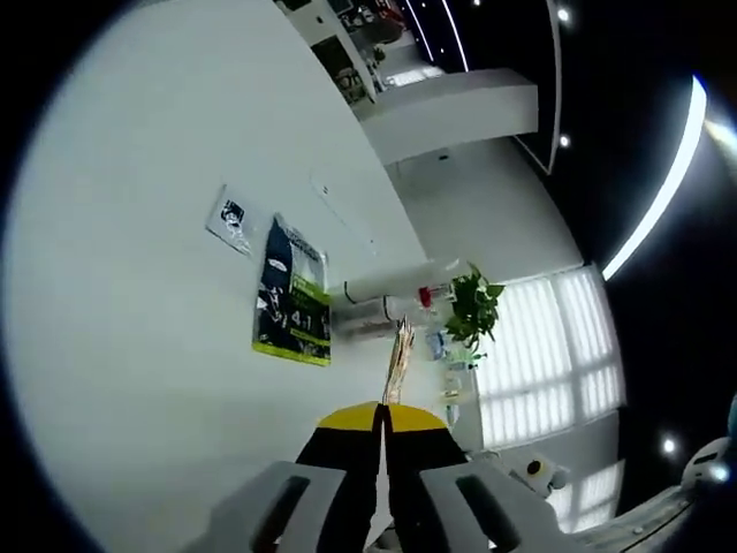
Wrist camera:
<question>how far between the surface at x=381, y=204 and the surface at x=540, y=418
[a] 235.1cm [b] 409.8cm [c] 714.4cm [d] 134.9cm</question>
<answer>[a] 235.1cm</answer>
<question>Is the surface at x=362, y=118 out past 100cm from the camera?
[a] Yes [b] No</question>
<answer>[a] Yes</answer>
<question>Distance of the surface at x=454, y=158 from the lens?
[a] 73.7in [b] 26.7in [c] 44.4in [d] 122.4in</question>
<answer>[d] 122.4in</answer>
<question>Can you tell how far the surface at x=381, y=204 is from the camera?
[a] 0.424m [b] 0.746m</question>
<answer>[b] 0.746m</answer>
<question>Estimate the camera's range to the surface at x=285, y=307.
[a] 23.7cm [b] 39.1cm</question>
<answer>[a] 23.7cm</answer>
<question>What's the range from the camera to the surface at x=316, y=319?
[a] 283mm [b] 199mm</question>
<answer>[a] 283mm</answer>
